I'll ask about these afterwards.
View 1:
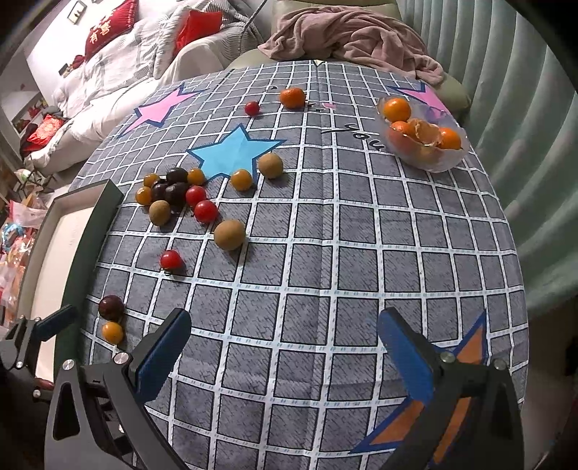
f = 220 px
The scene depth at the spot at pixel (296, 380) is 136 millimetres.
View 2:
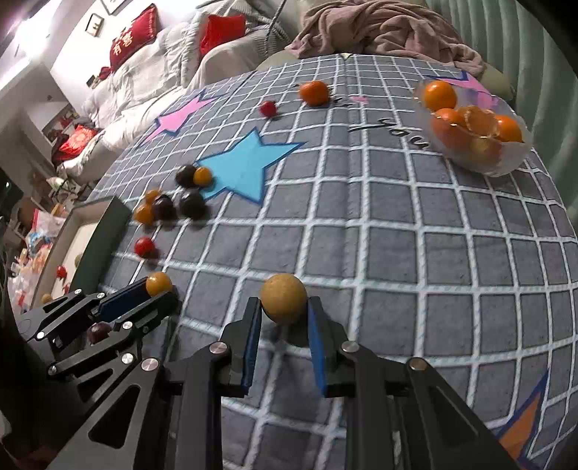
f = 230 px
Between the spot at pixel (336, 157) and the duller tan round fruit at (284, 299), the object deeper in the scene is the spot at pixel (336, 157).
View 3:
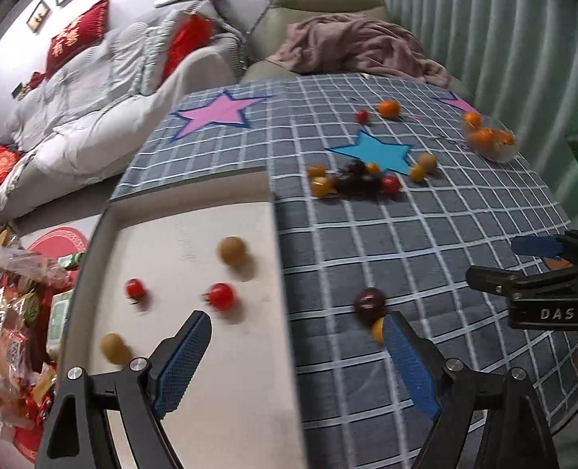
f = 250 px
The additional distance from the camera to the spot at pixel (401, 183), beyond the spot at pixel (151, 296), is 71 millimetres.
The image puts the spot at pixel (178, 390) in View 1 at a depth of 136 millimetres.
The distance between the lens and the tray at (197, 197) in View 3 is 262 millimetres.
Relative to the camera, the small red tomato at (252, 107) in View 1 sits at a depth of 277 millimetres.
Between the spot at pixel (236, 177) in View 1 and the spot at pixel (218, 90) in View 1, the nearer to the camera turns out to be the spot at pixel (236, 177) in View 1.
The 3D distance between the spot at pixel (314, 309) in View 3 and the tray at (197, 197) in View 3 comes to 175 millimetres.
